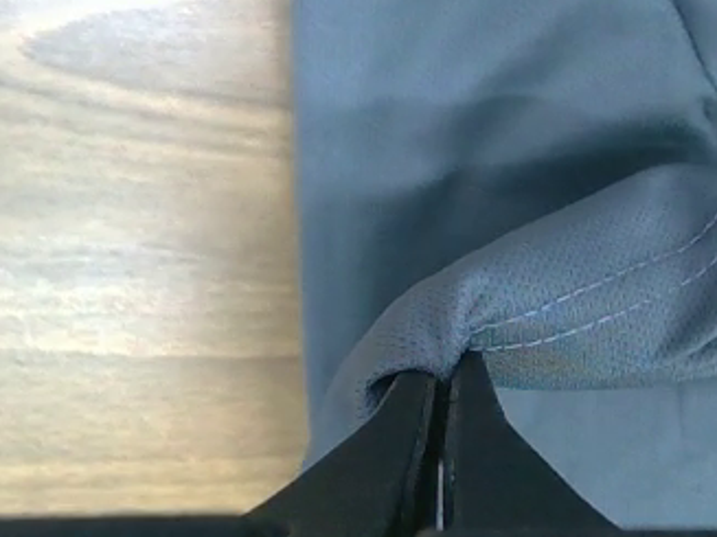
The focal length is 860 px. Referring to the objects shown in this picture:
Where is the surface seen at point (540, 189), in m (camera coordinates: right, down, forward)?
(0.040, -0.017, 0.184)

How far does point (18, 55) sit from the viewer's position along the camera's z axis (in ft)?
0.58

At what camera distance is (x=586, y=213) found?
14.4cm

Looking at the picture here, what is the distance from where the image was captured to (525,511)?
0.255ft

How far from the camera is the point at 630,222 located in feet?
0.46

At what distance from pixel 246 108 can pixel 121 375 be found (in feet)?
0.22

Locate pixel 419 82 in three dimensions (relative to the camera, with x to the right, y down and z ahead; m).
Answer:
(0.013, -0.038, 0.176)

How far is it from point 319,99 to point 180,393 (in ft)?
0.25

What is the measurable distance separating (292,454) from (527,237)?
9.5 cm

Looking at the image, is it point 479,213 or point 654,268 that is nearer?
point 654,268

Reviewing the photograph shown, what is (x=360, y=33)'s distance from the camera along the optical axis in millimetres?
173

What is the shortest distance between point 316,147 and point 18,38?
0.199 ft

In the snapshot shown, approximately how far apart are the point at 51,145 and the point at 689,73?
0.13 metres

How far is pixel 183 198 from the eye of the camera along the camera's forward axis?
18.8 cm

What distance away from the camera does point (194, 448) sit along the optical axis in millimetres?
209

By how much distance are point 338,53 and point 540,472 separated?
10.9 cm

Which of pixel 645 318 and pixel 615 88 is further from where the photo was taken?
pixel 615 88

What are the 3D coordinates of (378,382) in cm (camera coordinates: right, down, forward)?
(0.3, 1.8, 13.9)

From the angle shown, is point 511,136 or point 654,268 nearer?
point 654,268

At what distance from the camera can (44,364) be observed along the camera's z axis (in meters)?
0.20

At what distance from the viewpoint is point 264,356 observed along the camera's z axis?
202 mm
